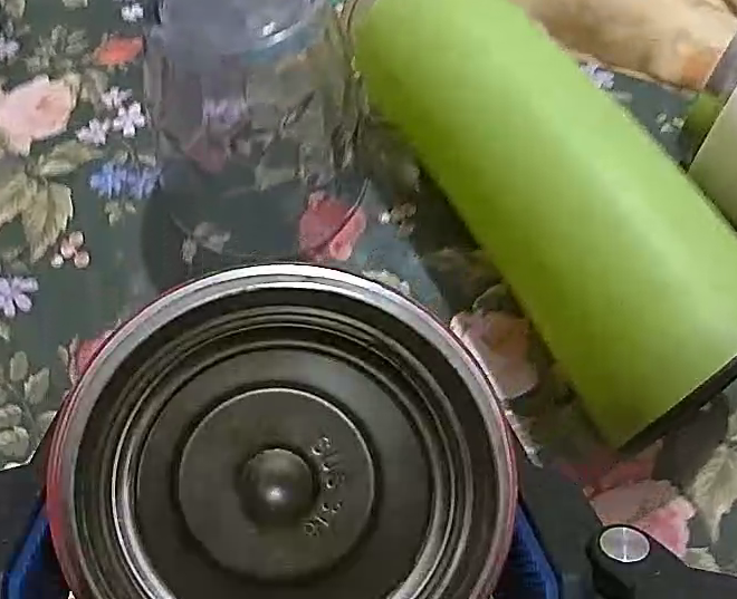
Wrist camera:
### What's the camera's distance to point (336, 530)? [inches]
Approx. 3.6 inches

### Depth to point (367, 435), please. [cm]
Approx. 9.5 centimeters

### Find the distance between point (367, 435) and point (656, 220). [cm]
Approx. 11.6 centimeters

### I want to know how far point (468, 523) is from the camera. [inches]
Approx. 3.5 inches

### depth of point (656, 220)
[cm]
Approx. 17.2 centimeters

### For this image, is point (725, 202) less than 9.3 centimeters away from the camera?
Nope

